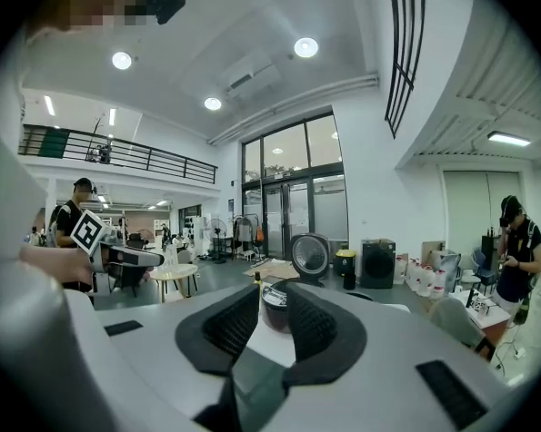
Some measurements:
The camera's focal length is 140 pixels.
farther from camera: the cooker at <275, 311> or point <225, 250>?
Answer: Point <225, 250>.
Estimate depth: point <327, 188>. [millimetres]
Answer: Roughly 3469 mm.
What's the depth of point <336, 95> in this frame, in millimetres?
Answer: Roughly 2919 mm.
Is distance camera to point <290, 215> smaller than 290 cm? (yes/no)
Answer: No.
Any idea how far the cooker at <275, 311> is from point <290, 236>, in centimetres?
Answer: Roughly 355.4 cm.
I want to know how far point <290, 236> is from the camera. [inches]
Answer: Roughly 157.6 in.
